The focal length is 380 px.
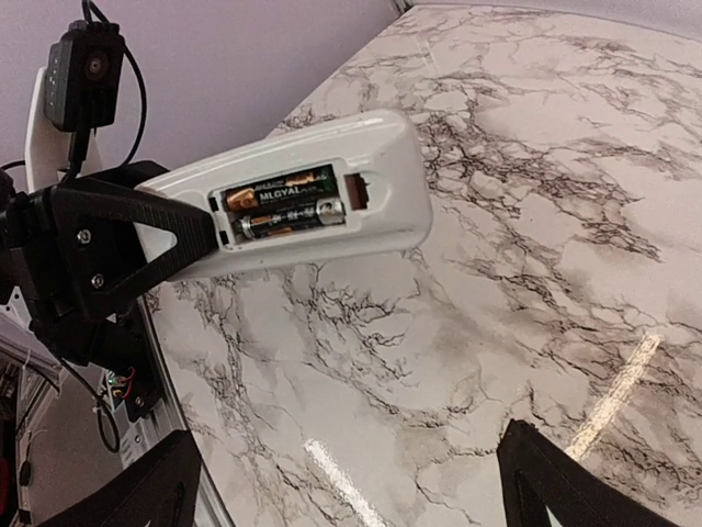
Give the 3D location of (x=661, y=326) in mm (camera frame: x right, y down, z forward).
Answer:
(211, 43, 186)

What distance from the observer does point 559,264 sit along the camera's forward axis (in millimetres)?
248

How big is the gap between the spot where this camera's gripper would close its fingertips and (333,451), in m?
0.19

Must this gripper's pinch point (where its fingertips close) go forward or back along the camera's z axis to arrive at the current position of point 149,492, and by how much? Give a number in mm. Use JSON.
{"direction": "back", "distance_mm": 29}

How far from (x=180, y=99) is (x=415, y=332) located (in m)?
0.52

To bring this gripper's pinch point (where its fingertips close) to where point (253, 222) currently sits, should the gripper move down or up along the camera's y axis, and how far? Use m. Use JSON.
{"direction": "up", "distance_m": 0.065}

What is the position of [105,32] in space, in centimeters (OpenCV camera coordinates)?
(-11.2, -10.8, 13.1)

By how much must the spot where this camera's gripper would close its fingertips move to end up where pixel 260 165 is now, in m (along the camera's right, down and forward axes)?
(-0.031, -0.084, 0.031)

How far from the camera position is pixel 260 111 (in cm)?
63.0

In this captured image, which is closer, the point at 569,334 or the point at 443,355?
the point at 569,334

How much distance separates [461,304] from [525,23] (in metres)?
0.42

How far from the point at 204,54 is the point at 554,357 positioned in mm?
622

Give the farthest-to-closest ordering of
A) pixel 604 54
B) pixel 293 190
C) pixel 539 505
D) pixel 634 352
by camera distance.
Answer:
pixel 604 54 → pixel 634 352 → pixel 293 190 → pixel 539 505

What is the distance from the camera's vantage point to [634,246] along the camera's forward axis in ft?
0.72

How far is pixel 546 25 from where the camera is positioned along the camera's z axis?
0.39 meters

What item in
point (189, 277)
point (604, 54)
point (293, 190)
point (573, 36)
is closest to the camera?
point (293, 190)

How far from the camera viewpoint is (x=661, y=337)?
0.18 metres

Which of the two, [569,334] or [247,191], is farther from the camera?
[569,334]

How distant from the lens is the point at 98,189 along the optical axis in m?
0.14

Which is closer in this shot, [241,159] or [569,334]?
[241,159]

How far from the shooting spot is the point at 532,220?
27.7cm

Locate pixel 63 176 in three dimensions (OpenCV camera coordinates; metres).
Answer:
(-0.145, -0.044, 0.156)

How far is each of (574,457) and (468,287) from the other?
5.82 inches

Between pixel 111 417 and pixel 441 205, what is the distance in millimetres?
467

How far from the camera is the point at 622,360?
192 mm

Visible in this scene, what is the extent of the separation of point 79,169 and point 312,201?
0.14 metres

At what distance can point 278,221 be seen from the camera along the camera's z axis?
0.13 m
